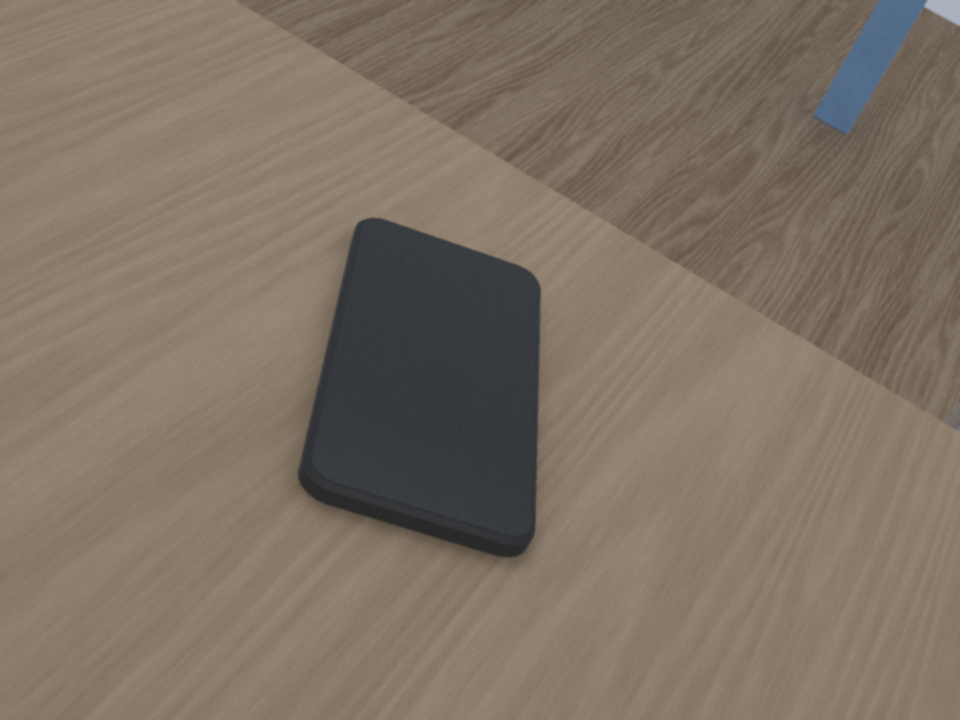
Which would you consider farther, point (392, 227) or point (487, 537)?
point (392, 227)

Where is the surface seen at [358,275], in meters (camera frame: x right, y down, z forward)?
(-0.040, -0.028, 0.462)

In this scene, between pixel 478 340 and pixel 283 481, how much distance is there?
0.097 m

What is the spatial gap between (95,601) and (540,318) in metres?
0.210

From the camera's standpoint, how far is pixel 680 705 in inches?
14.85

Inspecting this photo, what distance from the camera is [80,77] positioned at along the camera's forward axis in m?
0.509

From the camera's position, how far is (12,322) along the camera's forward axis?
398mm

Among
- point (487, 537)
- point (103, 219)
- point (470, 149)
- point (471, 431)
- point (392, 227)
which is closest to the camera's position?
point (487, 537)

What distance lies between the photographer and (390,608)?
0.366 m

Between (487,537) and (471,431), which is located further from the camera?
(471,431)

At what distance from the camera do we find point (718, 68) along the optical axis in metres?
3.179

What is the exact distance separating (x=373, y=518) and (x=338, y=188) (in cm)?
16.7

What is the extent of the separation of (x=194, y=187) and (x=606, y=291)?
15.5 centimetres

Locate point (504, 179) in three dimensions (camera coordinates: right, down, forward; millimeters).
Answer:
(10, -72, 565)

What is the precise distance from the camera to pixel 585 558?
409mm

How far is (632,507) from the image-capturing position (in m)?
0.434

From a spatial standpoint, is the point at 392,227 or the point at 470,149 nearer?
the point at 392,227

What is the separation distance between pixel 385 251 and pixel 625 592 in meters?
0.147

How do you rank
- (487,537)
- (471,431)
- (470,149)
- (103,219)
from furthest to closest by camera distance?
1. (470,149)
2. (103,219)
3. (471,431)
4. (487,537)

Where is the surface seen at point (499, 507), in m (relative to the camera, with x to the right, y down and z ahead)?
(0.006, 0.042, 0.399)

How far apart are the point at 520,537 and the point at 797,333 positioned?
2.058m

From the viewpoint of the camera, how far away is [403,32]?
273.0 cm

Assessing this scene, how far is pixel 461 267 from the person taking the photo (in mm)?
488
